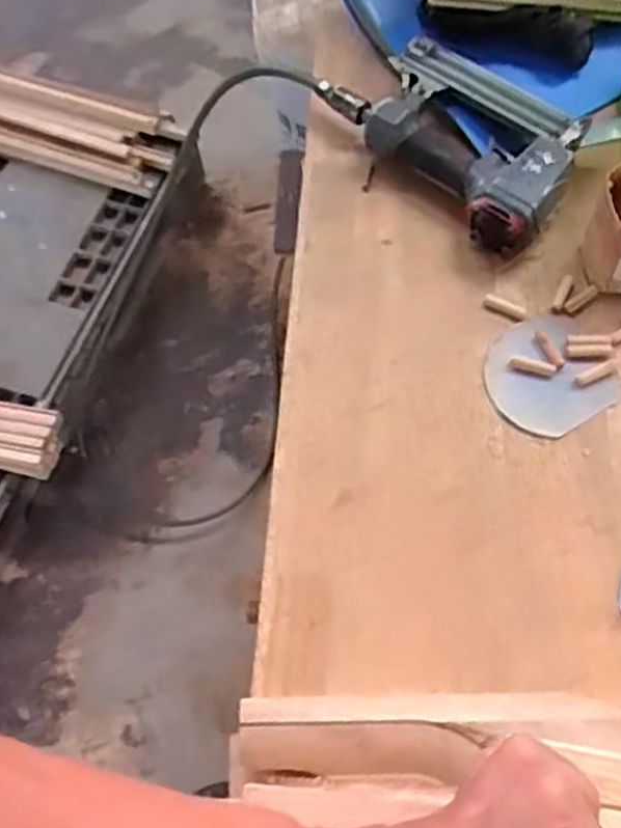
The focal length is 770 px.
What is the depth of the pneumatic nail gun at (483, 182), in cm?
78.2
